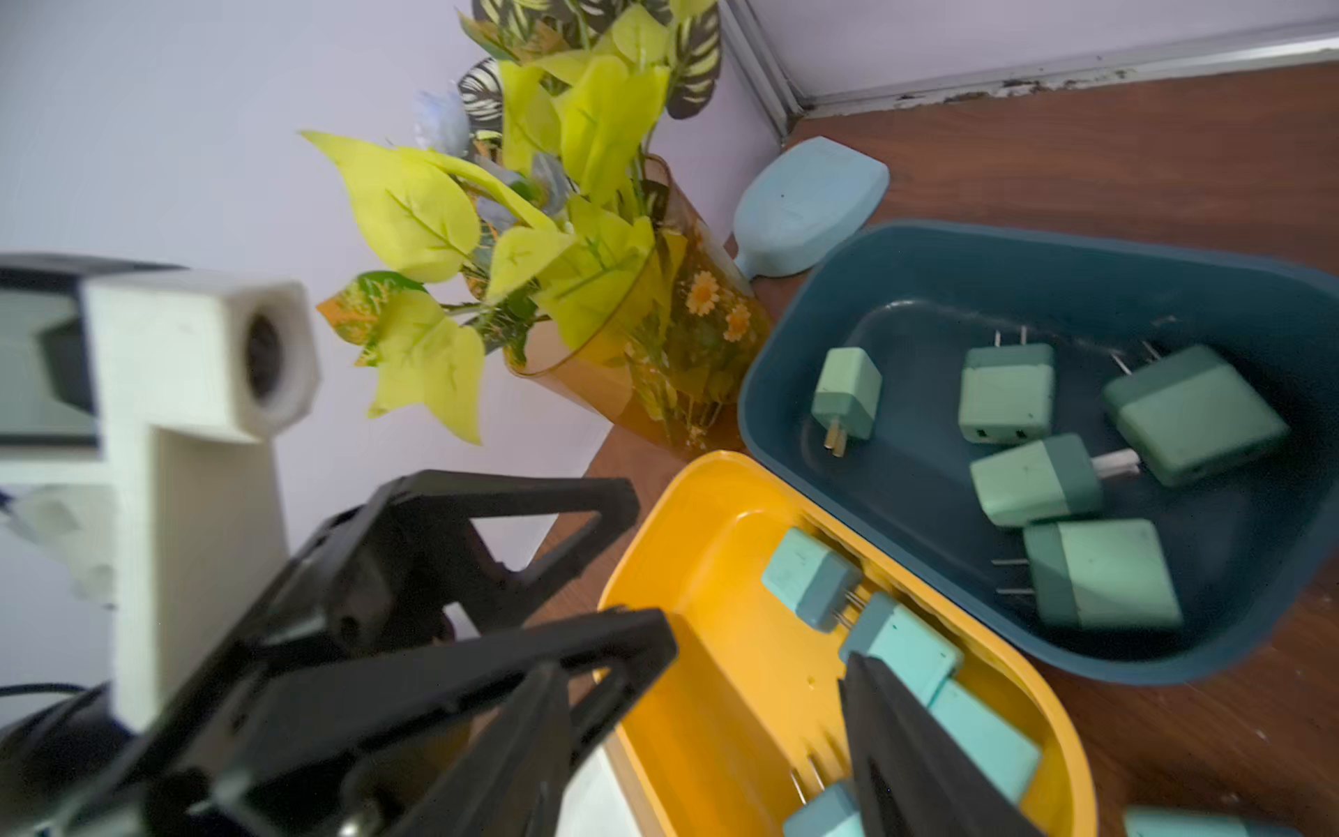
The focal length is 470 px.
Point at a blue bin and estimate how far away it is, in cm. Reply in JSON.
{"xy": [913, 294], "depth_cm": 32.4}
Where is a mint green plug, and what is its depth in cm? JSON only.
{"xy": [1188, 411], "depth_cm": 20.2}
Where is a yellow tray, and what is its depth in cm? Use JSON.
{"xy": [732, 722], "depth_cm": 29.1}
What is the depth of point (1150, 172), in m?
0.29
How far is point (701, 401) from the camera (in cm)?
36.3
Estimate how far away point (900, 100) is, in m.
0.46
